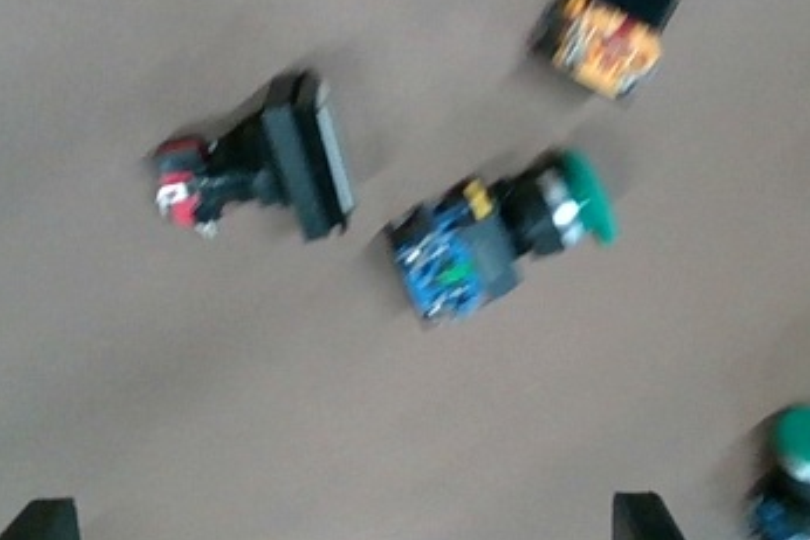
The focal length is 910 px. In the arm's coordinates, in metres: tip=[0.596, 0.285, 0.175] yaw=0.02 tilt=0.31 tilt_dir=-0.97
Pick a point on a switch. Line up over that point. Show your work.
Switch: at (467, 253)
Going straight down, the gripper lands at: (292, 204)
Gap right in the image ≈ 0.060 m
Gap up in the image ≈ -0.026 m
Image right, in the arm's axes = (cos(yaw), sin(yaw)) = (cos(0.02), sin(0.02)) = (1.000, 0.020)
Image up, in the arm's axes = (-sin(yaw), cos(yaw)) = (-0.020, 1.000)
Move = gap right · image right + gap up · image up = 0.060 · (1.000, 0.020) + (-0.026) · (-0.020, 1.000) = (0.061, -0.025) m
New position = tip + move = (0.596, 0.285) + (0.061, -0.025) = (0.657, 0.260) m
Distance to move = √(0.061² + (-0.025)²) = 0.066 m
Lined up before the move (within 0.02 m)? 0.066 ≥ 0.02, so no
